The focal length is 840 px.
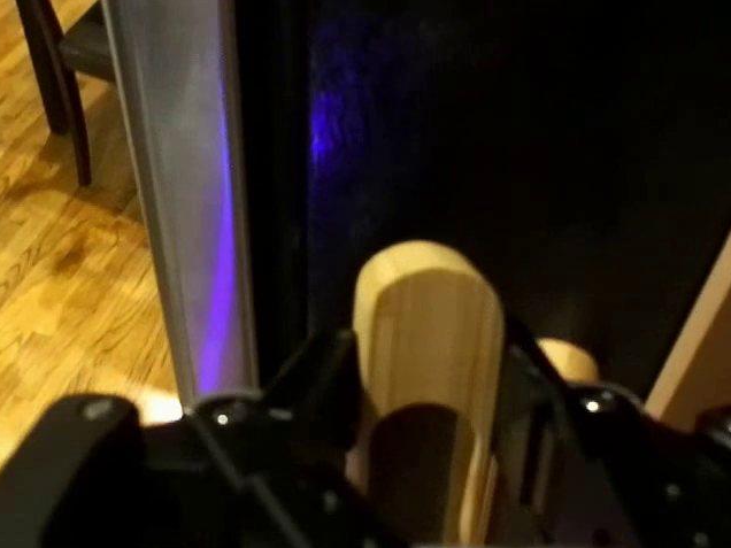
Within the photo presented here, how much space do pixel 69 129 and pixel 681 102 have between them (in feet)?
8.028

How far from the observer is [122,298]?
6.998 feet

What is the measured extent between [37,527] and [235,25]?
0.169 metres

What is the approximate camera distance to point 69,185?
7.935ft

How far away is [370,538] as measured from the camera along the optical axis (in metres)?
0.091

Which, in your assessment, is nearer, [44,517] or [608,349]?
[44,517]

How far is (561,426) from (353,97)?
13.8cm

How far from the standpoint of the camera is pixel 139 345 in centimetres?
202.7

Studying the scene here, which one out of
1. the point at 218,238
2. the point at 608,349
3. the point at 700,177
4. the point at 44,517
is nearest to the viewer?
the point at 44,517

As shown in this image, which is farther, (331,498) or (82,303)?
(82,303)

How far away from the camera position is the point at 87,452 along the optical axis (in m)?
0.105

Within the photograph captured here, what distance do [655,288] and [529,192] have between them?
43 mm

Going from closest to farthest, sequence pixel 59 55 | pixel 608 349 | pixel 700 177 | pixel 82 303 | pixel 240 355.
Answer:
pixel 700 177
pixel 608 349
pixel 240 355
pixel 59 55
pixel 82 303

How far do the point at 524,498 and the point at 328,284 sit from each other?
0.154 m

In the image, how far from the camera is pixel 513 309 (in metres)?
0.261

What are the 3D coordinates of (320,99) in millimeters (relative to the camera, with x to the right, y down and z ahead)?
(-14, -50, 246)

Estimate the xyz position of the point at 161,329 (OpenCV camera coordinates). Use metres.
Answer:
(-0.512, 0.138, 2.068)

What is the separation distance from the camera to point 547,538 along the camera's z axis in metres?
0.133

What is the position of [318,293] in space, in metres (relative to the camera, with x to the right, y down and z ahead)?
(-0.016, 0.007, 0.292)

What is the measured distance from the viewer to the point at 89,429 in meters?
0.110

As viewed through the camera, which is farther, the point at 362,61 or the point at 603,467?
the point at 362,61

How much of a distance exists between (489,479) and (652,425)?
0.169 ft

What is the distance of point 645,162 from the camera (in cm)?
22.0
